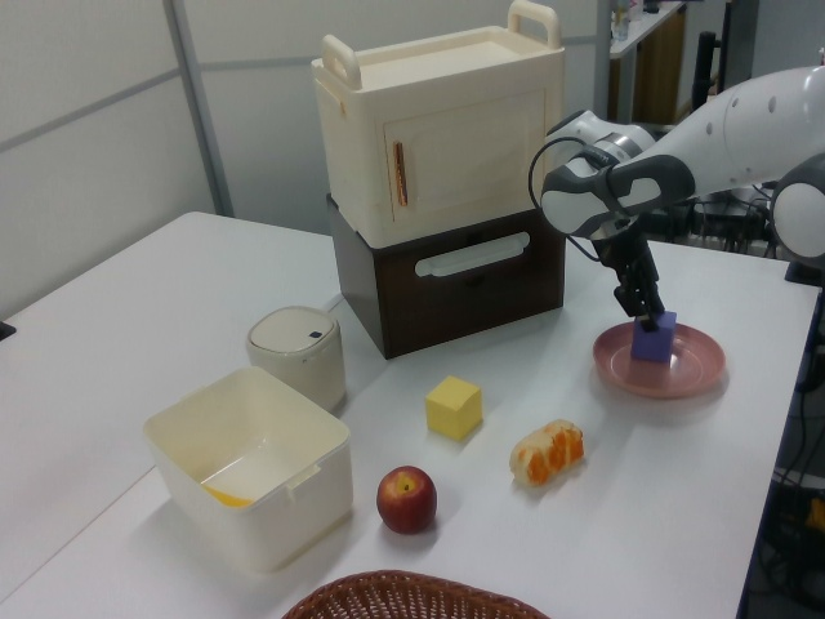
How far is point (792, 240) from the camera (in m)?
0.707
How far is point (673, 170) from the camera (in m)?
0.869
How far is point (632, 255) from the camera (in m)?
1.177
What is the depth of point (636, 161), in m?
0.913
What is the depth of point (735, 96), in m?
0.815
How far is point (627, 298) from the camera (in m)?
1.180
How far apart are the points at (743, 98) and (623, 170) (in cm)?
16.1
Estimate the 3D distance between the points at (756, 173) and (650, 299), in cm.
47.0
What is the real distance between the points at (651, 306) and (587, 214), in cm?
33.1
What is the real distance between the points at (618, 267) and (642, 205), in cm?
26.9
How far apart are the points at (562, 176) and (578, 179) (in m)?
0.031
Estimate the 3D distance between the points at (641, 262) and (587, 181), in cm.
29.0
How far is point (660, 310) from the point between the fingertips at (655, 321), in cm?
2.5
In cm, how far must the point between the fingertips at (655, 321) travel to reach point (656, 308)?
2.6
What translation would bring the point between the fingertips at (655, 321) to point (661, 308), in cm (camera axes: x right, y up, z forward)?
1.3, 2.1, 1.0
